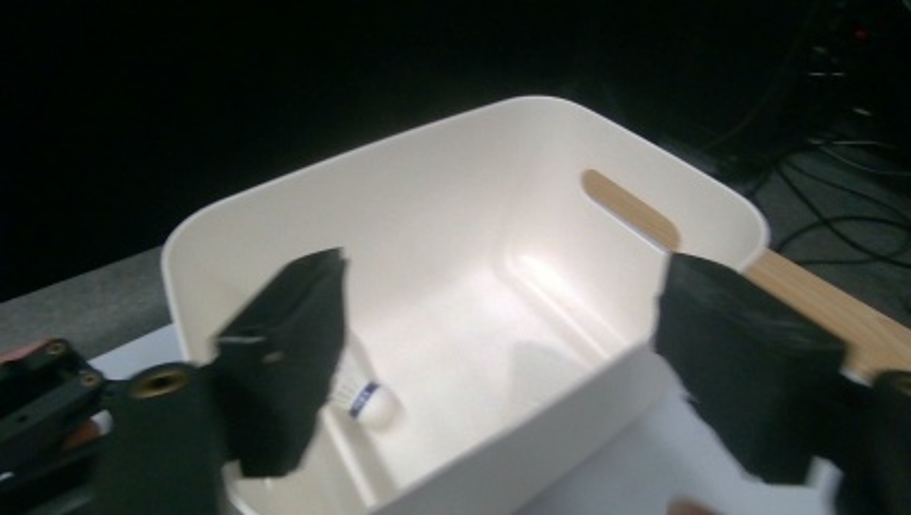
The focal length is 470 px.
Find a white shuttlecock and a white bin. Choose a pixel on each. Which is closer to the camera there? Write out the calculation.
White shuttlecock: at (368, 402), depth ~ 28.6 cm
White bin: at (503, 275), depth ~ 39.5 cm
Comparison: 28.6 < 39.5
Closer: white shuttlecock
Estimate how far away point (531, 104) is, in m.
0.315
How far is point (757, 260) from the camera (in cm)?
42.9
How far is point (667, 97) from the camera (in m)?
1.337
